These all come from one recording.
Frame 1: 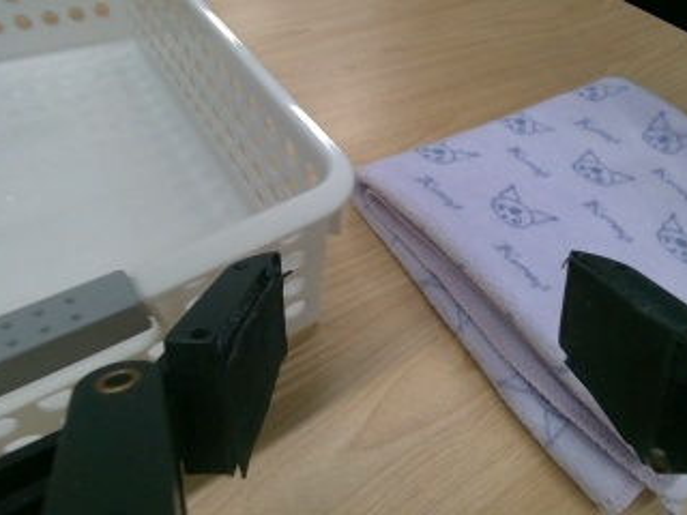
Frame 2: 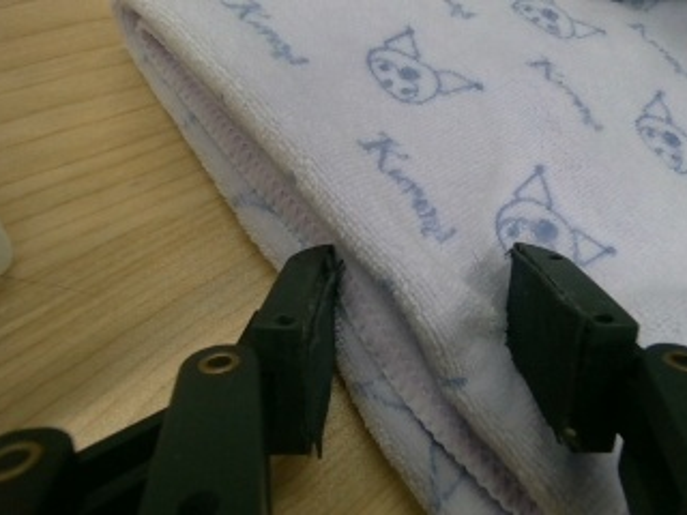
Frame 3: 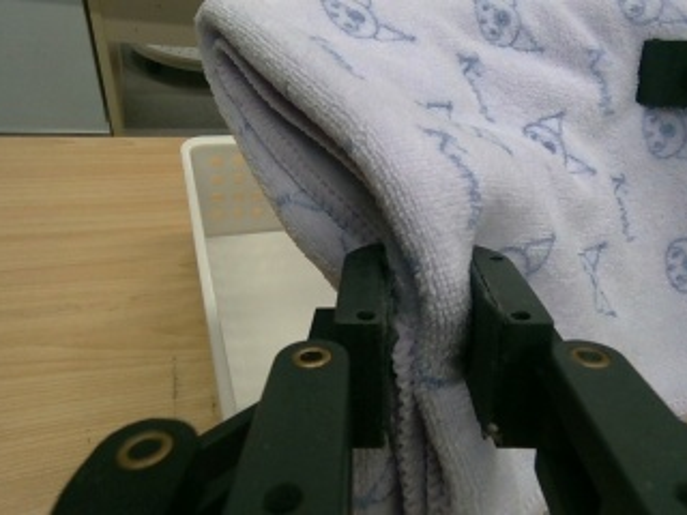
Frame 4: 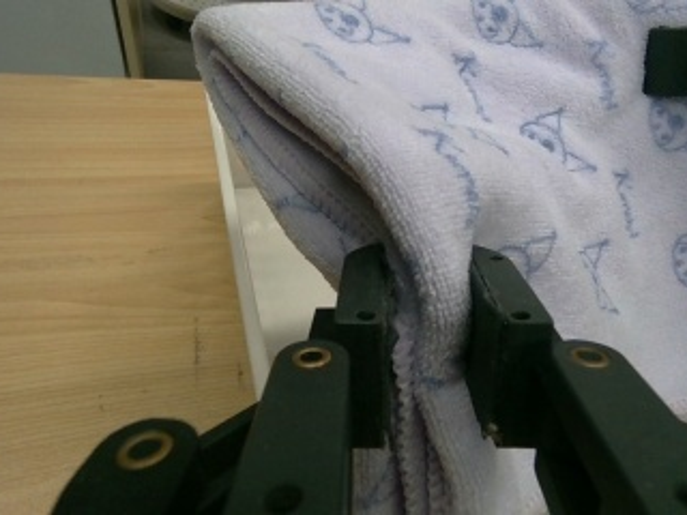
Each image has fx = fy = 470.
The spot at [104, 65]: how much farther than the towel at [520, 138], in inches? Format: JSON {"value_in": 44.1}
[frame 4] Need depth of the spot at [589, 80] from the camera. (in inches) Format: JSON {"value_in": 6.6}
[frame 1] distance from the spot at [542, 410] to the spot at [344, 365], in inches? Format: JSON {"value_in": 3.0}
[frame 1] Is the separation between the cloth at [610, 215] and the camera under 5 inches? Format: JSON {"value": false}
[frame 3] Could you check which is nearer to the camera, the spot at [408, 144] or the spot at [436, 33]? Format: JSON {"value": "spot at [408, 144]"}
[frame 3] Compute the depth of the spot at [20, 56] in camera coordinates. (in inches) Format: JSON {"value_in": 45.9}
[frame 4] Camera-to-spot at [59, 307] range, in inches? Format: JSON {"value_in": 10.1}
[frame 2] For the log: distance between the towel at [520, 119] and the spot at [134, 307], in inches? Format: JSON {"value_in": 3.8}
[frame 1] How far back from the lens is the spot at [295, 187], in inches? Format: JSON {"value_in": 6.7}
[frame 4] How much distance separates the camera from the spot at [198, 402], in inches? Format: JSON {"value_in": 9.1}
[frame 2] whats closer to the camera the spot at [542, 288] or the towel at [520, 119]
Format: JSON {"value": "spot at [542, 288]"}
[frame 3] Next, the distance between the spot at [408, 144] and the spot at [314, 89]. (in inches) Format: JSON {"value_in": 0.9}
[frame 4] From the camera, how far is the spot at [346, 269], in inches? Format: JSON {"value_in": 3.7}
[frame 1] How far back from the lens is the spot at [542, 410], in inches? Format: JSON {"value_in": 6.5}
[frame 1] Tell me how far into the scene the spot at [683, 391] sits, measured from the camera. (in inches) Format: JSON {"value_in": 2.6}
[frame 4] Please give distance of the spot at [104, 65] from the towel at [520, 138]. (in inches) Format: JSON {"value_in": 54.9}
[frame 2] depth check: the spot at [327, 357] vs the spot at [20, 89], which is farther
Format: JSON {"value": "spot at [20, 89]"}
